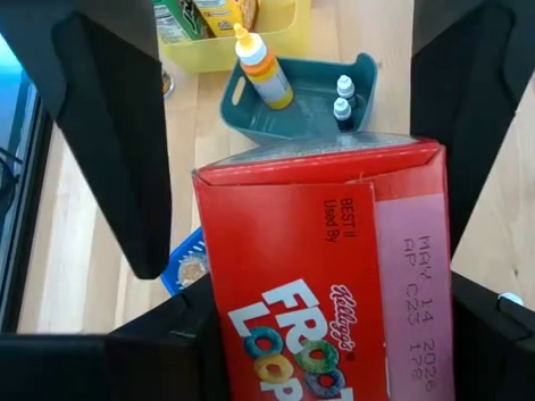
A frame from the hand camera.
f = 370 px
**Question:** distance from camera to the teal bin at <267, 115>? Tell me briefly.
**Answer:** It's roughly 0.438 metres from the lens.

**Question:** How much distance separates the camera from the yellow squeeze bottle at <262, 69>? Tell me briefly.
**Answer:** Somewhere near 0.369 metres.

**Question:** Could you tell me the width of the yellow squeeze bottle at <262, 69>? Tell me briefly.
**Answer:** Around 0.035 metres across.

